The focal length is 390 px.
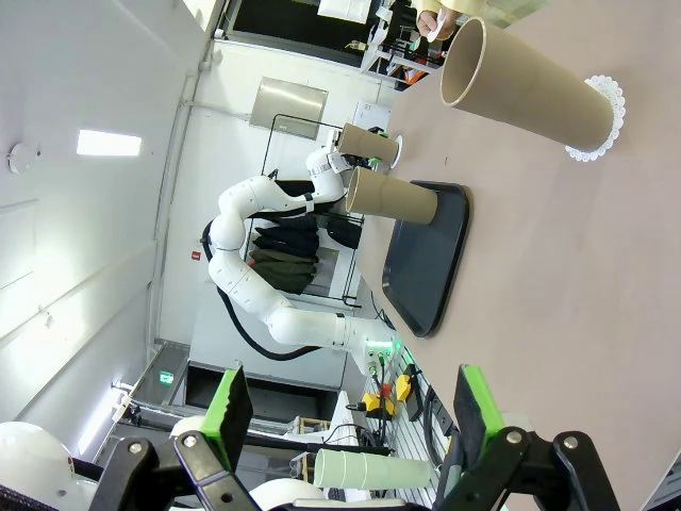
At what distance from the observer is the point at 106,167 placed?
2.581 metres

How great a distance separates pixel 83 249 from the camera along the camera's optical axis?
250.1 cm

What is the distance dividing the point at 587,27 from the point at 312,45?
4412mm

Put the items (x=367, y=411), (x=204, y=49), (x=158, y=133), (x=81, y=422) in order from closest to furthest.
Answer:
1. (x=367, y=411)
2. (x=81, y=422)
3. (x=158, y=133)
4. (x=204, y=49)

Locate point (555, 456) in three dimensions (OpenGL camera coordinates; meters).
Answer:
(0.056, -0.050, -0.083)

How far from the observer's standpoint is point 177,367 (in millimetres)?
4455

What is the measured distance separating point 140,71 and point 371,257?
2.823m

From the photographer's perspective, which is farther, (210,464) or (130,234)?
(130,234)

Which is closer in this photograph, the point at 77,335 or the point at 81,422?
the point at 77,335

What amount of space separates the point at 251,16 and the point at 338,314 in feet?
13.799

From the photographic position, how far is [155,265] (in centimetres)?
410.5

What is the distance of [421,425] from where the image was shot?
877mm

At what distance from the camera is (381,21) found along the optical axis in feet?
9.091

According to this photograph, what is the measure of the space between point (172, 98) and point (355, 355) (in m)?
3.508

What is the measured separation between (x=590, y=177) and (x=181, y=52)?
4.022 metres

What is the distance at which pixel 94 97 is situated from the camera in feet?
6.890

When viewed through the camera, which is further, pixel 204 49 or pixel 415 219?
pixel 204 49

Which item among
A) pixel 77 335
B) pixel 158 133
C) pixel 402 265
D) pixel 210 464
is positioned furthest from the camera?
pixel 158 133

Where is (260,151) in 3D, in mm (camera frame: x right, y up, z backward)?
(-943, 1316, -4160)

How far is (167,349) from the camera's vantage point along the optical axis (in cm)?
458.8

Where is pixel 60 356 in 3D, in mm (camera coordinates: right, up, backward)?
(-2150, -664, -2316)

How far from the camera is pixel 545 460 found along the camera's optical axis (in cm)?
8.5

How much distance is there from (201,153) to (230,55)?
120.4 centimetres
